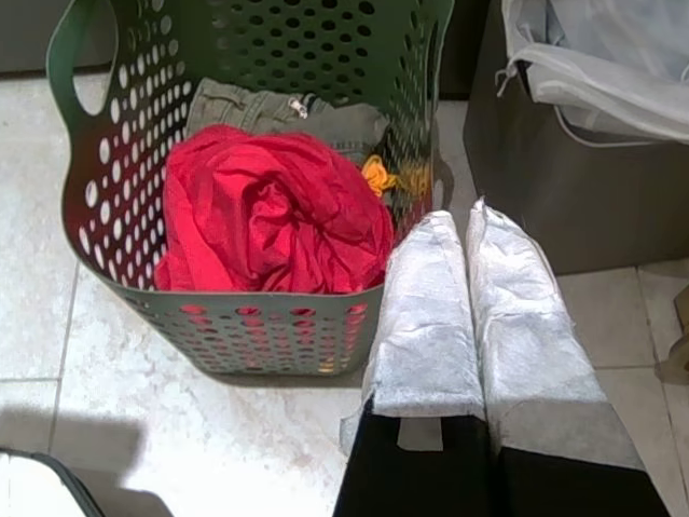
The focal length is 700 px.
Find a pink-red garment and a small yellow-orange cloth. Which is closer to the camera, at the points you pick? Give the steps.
Pink-red garment: at (279, 222), depth ~ 65.6 cm
Small yellow-orange cloth: at (381, 179), depth ~ 75.4 cm
Depths: 65.6 < 75.4
Answer: pink-red garment
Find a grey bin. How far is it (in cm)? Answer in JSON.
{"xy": [620, 204], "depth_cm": 69.9}
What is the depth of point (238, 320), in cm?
51.6
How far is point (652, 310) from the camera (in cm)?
86.2
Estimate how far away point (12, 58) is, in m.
0.853
